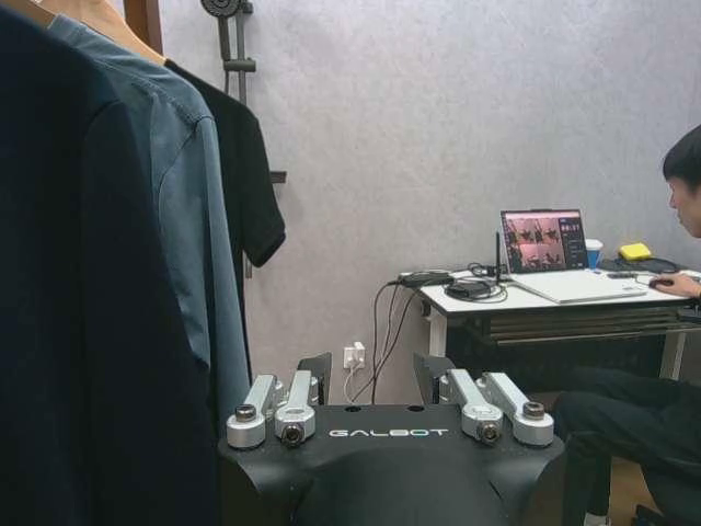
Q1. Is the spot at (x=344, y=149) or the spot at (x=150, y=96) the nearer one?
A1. the spot at (x=150, y=96)

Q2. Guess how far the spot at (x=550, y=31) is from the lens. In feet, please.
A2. 5.4 ft

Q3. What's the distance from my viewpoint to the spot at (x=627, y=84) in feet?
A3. 5.8 ft

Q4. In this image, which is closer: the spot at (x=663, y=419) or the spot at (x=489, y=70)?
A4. the spot at (x=663, y=419)

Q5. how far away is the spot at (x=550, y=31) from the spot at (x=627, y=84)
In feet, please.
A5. 1.3 ft

